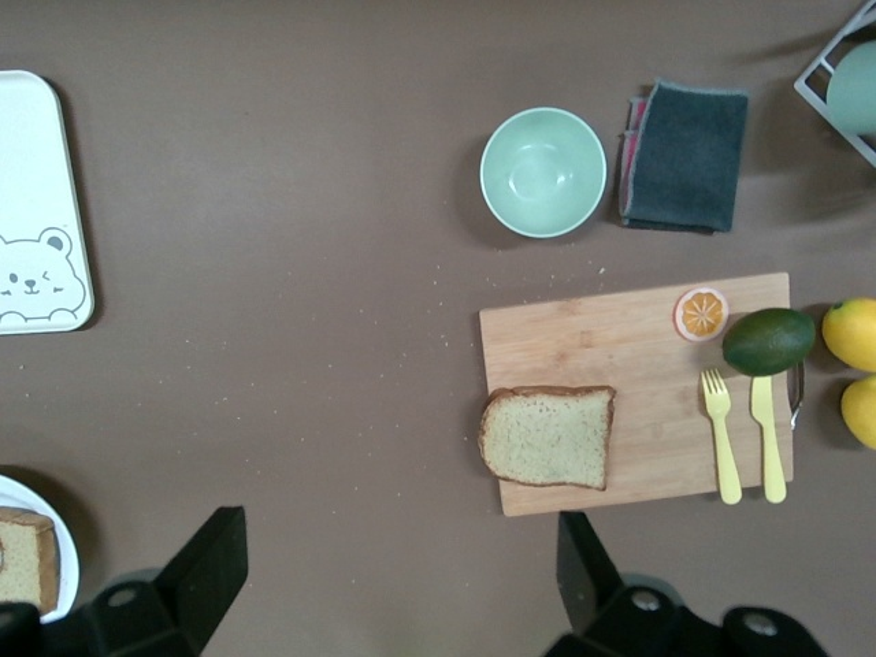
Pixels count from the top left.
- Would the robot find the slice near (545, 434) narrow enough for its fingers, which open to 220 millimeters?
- yep
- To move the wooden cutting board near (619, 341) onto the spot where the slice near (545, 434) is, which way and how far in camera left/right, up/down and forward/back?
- 80 millimeters to the left, then 100 millimeters down, then 1 millimeter back
